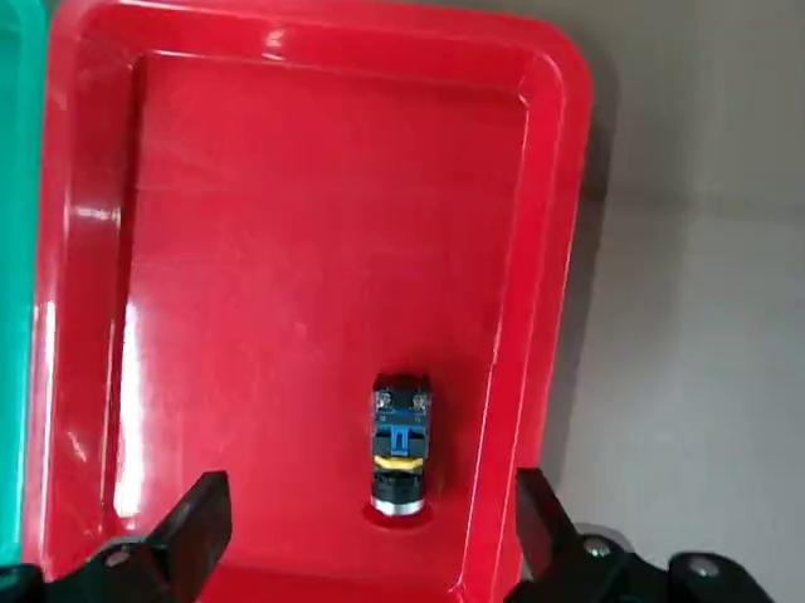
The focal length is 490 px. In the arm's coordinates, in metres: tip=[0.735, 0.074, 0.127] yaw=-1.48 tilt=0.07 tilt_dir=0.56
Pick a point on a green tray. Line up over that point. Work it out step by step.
Green tray: pixel (23, 156)
Spot straight below the gripper: (392, 406)
Gap right in the image ≈ -0.183 m
Gap up in the image ≈ 0.125 m
Image right, in the arm's axes = (cos(yaw), sin(yaw)) = (cos(-1.48), sin(-1.48)) = (0.091, -0.996)
Image up, in the arm's axes = (-sin(yaw), cos(yaw)) = (0.996, 0.091)
Move = gap right · image right + gap up · image up = -0.183 · (0.091, -0.996) + 0.125 · (0.996, 0.091) = (0.108, 0.194) m
New position = tip + move = (0.735, 0.074) + (0.108, 0.194) = (0.843, 0.268) m
Distance to move = √(0.108² + 0.194²) = 0.222 m
Already lined up (within 0.02 m)? 0.222 ≥ 0.02, so no
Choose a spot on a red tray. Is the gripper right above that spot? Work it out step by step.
Red tray: pixel (306, 197)
Spot straight below the gripper: (392, 406)
Gap right in the image ≈ -0.048 m
Gap up in the image ≈ 0.107 m
Image right, in the arm's axes = (cos(yaw), sin(yaw)) = (cos(-1.48), sin(-1.48)) = (0.091, -0.996)
Image up, in the arm's axes = (-sin(yaw), cos(yaw)) = (0.996, 0.091)
Move = gap right · image right + gap up · image up = -0.048 · (0.091, -0.996) + 0.107 · (0.996, 0.091) = (0.102, 0.058) m
New position = tip + move = (0.735, 0.074) + (0.102, 0.058) = (0.837, 0.132) m
Distance to move = √(0.102² + 0.058²) = 0.117 m
Lined up (within 0.02 m)? 0.117 ≥ 0.02, so no
